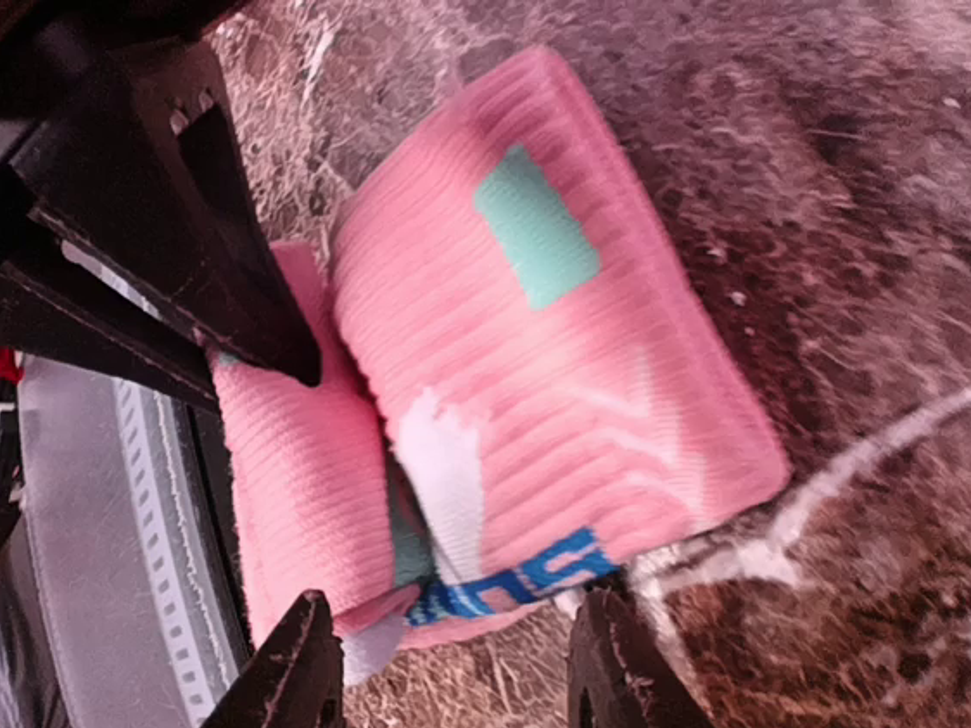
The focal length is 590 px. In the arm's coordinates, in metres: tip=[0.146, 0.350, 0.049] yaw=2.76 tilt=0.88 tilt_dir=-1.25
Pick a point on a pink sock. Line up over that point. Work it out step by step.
Pink sock: at (577, 424)
Where the gripper would land: (539, 593)
Offset right in the picture ≈ 0.011 m
Offset up in the picture ≈ 0.029 m
Picture right, in the arm's axes = (cos(yaw), sin(yaw)) = (cos(2.76), sin(2.76)) = (-0.928, 0.372)
Picture up, in the arm's axes = (-sin(yaw), cos(yaw)) = (-0.372, -0.928)
Move = offset right × picture right + offset up × picture up = 0.011 × (-0.928, 0.372) + 0.029 × (-0.372, -0.928) = (-0.021, -0.023) m
Goal = tip + move = (0.146, 0.350) + (-0.021, -0.023) = (0.125, 0.327) m
Length of the move = √((-0.021)² + (-0.023)²) = 0.031 m
Already lined up (within 0.02 m)? 0.031 ≥ 0.02, so no
